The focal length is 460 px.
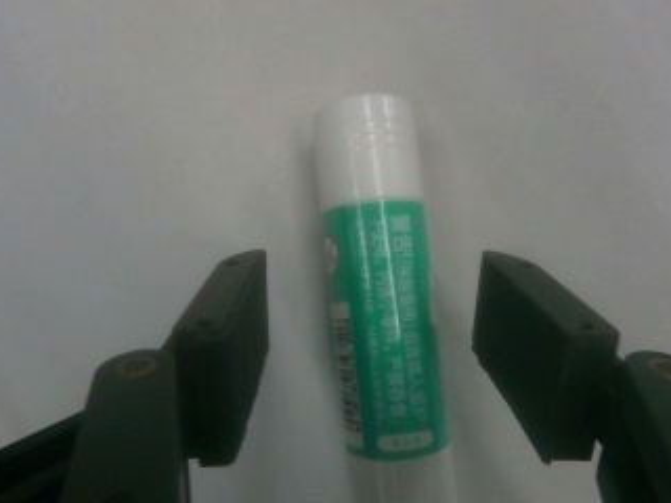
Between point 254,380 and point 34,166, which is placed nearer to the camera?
point 254,380

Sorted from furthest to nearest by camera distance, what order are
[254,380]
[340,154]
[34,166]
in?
[34,166] → [340,154] → [254,380]

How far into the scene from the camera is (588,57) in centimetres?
13.4

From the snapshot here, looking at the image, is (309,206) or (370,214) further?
(309,206)

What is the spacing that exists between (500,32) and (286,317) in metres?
0.104

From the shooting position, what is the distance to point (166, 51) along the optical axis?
0.133 meters

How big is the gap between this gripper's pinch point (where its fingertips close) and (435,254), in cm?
2.7

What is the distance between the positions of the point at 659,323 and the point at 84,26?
186 millimetres

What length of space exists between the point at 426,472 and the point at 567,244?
0.245 ft

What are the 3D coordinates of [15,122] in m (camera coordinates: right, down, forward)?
(-0.092, -0.037, 0.130)

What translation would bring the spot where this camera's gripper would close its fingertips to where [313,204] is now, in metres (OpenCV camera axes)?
(-0.014, -0.020, 0.017)

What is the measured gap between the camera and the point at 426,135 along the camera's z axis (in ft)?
0.432

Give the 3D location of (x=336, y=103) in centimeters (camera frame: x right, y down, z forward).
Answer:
(0.0, -3.6, 11.1)

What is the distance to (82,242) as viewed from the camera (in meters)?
0.127

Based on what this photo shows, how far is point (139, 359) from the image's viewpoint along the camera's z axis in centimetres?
6.5

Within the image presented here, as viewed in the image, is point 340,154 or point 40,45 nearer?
point 340,154

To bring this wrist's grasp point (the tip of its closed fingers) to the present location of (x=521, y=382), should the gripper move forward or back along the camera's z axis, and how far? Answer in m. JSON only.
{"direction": "back", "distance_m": 0.033}

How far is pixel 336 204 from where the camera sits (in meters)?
0.108

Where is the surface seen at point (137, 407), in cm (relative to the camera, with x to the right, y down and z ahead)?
(-2.5, 1.9, 5.6)

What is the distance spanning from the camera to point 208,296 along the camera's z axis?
7.8 centimetres

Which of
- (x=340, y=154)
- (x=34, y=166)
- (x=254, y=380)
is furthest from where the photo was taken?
(x=34, y=166)

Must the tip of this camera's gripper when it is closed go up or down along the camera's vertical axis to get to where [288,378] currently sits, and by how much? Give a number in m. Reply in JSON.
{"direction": "down", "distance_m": 0.028}

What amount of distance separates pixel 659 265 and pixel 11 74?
0.195 m

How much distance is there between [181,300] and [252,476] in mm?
52

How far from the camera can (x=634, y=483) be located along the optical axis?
5.9cm

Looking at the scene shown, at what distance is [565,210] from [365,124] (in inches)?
2.57

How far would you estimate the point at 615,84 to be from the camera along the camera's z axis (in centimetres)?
13.4
